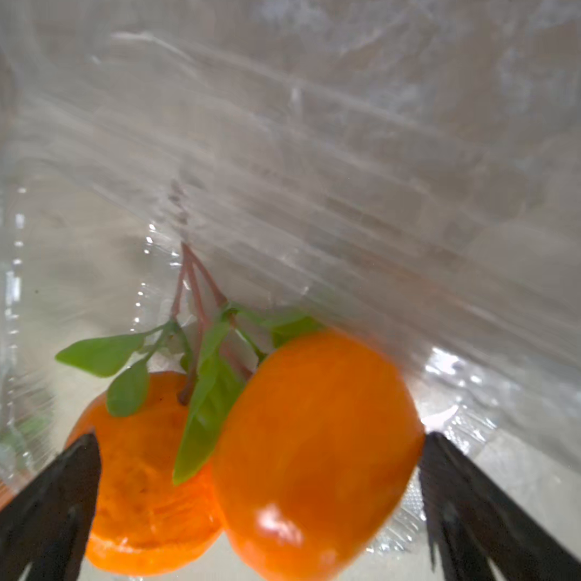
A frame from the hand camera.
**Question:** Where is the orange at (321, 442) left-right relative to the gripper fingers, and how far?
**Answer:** 1.5 centimeters right.

